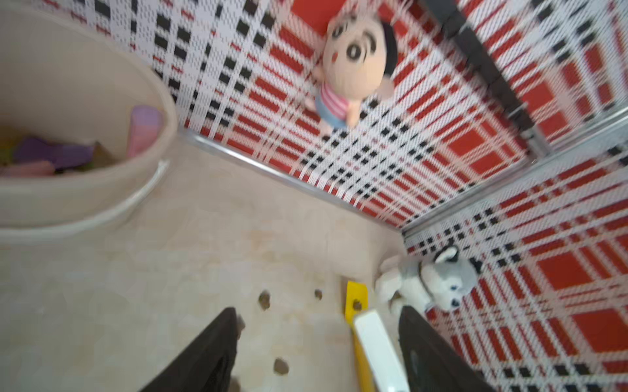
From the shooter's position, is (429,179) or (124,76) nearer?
(124,76)

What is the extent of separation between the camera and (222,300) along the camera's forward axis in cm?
36.3

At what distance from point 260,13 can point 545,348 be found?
2.873 ft

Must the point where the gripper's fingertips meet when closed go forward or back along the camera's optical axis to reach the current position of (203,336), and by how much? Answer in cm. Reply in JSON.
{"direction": "back", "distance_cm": 2.0}

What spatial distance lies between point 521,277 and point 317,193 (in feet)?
1.893

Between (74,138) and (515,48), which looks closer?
(74,138)

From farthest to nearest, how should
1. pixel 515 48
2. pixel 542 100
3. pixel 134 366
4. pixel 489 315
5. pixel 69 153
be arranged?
pixel 489 315 > pixel 542 100 > pixel 515 48 > pixel 69 153 > pixel 134 366

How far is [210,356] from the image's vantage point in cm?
7.2

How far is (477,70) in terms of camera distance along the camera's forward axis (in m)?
0.397

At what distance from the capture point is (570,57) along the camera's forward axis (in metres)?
0.416

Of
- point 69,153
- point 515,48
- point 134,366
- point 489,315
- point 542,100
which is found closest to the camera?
point 134,366

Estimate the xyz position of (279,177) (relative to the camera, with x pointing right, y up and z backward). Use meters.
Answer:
(-0.103, 0.042, -0.600)

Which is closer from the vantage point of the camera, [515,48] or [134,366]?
[134,366]

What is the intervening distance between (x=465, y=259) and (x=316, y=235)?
1.114ft

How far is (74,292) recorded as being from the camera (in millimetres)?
272

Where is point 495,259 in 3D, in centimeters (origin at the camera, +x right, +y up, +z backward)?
(50.9, -17.7, -63.2)

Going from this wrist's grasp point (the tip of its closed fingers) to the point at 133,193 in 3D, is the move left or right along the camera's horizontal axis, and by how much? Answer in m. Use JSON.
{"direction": "left", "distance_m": 0.191}

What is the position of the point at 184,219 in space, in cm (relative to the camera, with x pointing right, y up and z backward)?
(-23.6, -4.2, -39.2)

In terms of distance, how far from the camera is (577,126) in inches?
21.24

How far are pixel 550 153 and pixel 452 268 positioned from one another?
1.339ft

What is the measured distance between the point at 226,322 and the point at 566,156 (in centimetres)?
84.8

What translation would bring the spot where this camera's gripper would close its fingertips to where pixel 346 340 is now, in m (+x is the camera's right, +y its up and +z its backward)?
(0.062, -0.238, -0.366)

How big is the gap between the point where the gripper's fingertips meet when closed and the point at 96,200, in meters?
0.248

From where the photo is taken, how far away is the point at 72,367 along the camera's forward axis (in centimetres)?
24.3

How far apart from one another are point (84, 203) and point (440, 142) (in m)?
0.670

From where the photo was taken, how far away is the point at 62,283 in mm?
270

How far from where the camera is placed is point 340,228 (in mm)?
633
